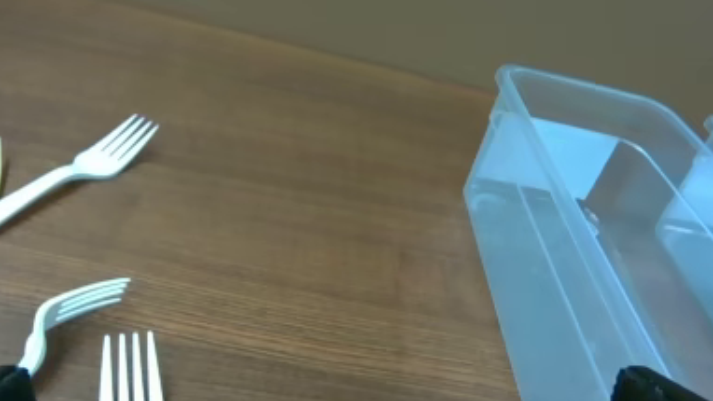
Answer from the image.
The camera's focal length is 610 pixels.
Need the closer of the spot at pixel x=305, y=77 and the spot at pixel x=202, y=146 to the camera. spot at pixel x=202, y=146
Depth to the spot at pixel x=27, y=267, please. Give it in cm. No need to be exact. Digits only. 29
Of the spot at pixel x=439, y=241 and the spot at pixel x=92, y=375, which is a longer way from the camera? spot at pixel x=439, y=241
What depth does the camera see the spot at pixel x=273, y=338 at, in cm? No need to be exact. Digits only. 30
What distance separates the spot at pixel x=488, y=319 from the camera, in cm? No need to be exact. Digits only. 36
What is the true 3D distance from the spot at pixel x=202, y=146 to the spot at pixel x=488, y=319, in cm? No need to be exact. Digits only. 22
